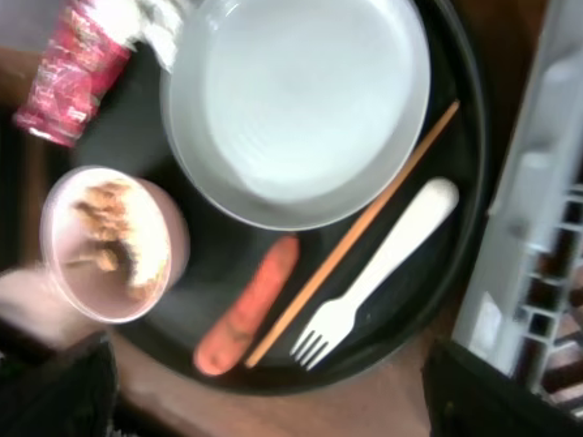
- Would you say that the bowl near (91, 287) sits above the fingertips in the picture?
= Yes.
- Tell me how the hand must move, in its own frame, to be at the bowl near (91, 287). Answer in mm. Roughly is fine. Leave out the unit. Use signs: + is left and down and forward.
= [+144, +139, +215]
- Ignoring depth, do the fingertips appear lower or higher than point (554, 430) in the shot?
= Higher.
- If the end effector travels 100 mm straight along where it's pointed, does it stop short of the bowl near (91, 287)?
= Yes.
